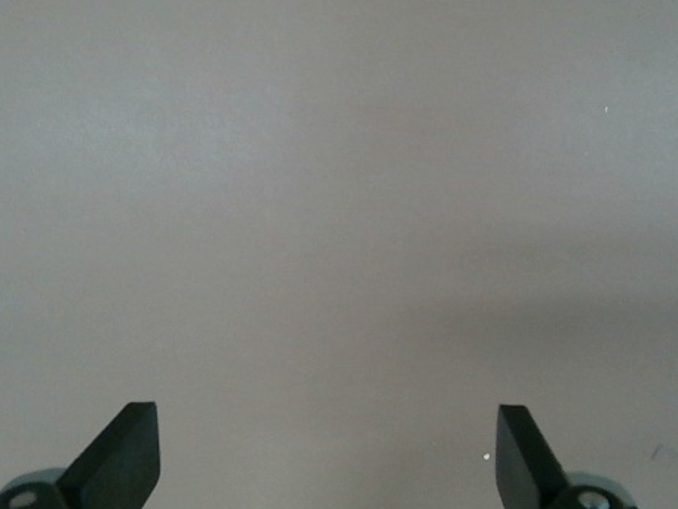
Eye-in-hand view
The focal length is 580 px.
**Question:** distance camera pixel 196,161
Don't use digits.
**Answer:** Sixty centimetres.

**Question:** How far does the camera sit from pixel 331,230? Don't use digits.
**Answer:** Sixty centimetres.

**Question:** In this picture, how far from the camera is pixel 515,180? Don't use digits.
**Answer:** Fifty-nine centimetres.

